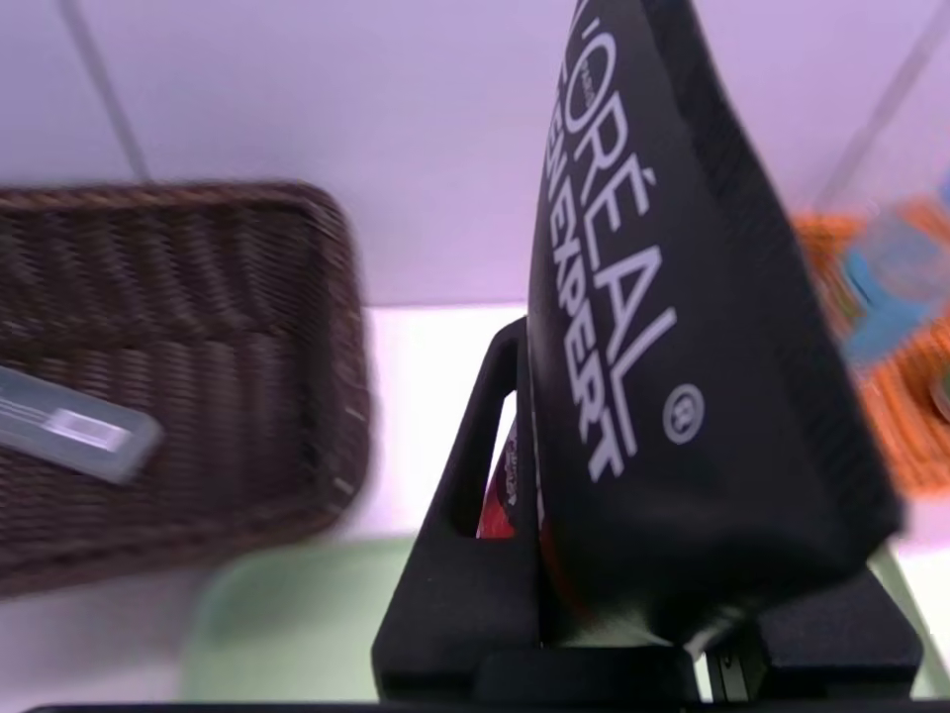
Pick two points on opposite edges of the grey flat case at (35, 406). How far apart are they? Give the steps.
True size ≈ 3.9 cm
Edges: (20, 452), (44, 380)
Apparent size = sqrt((44 - 20)^2 + (452 - 380)^2) = 76 px
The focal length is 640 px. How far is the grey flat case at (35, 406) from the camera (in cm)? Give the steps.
Distance = focal length * true size / apparent size = 640 * 3.9 / 76 = 32.8 cm
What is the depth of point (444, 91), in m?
0.314
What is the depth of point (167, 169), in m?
0.321
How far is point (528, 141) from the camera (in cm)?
34.6
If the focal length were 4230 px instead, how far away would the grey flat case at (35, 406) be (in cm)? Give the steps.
Distance = focal length * true size / apparent size = 4230 * 3.9 / 76 = 217.1 cm
